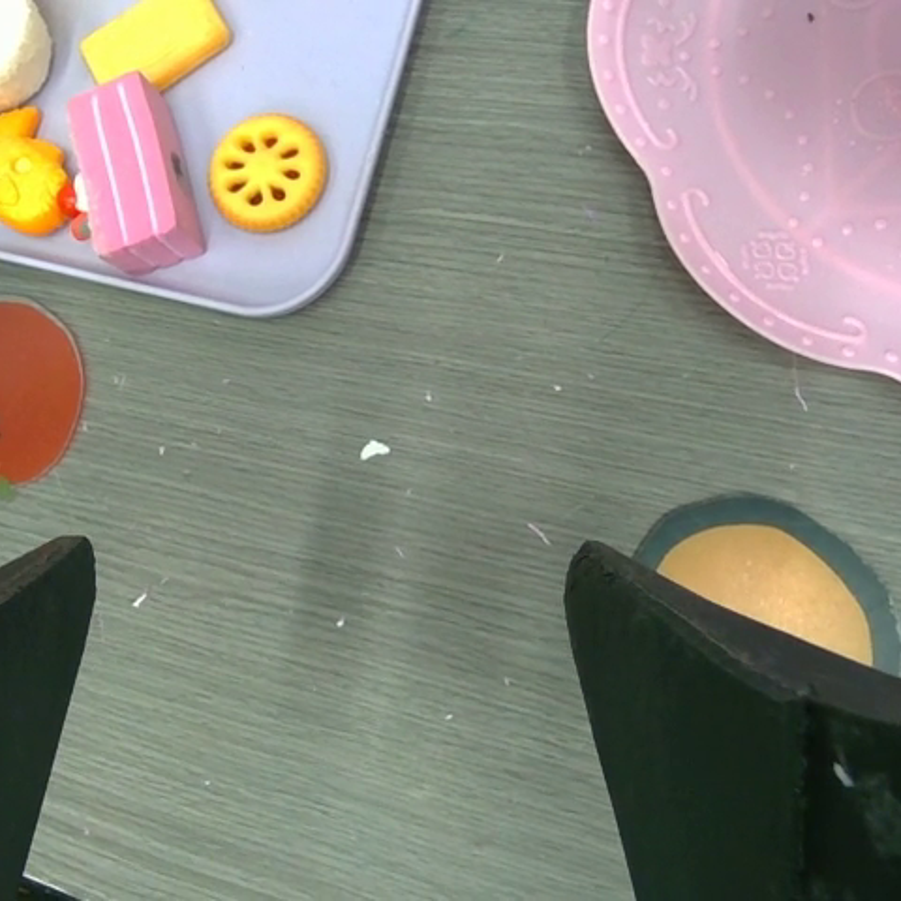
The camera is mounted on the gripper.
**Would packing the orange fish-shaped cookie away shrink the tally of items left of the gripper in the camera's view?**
Yes.

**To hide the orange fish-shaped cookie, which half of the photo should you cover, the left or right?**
Left.

